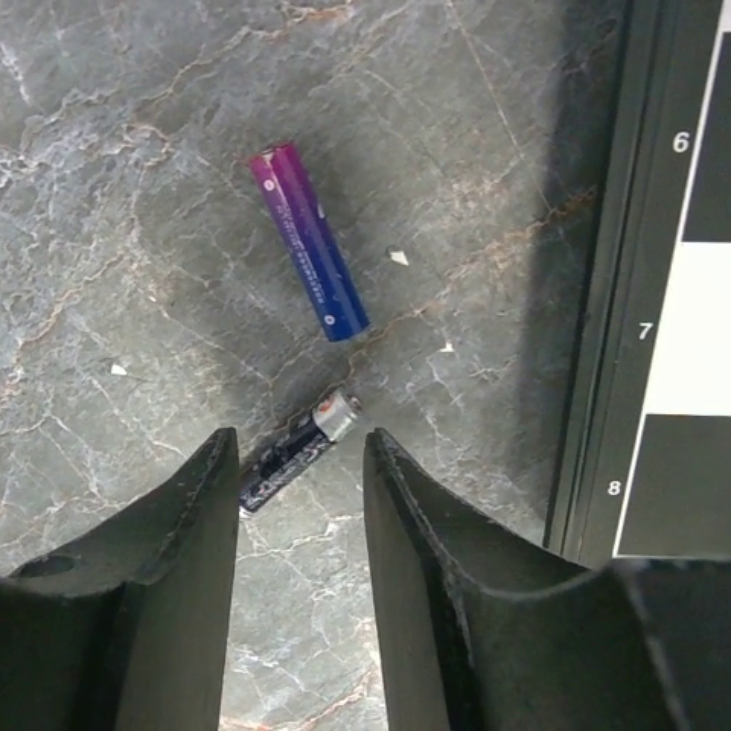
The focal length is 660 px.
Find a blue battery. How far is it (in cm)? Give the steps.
Position in the image: (277, 168)
Edges: (269, 150), (352, 336)
Span in the image = sqrt((352 - 269)**2 + (336 - 150)**2) = 204 px
True span ~ 4.2 cm
Depth = focal length * true span / span in the image = 660 * 4.2 / 204 = 13.6 cm
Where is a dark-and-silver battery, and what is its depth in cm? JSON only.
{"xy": [328, 422], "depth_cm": 15.5}
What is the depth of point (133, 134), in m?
0.141
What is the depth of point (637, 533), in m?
0.145
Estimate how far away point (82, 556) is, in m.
0.077
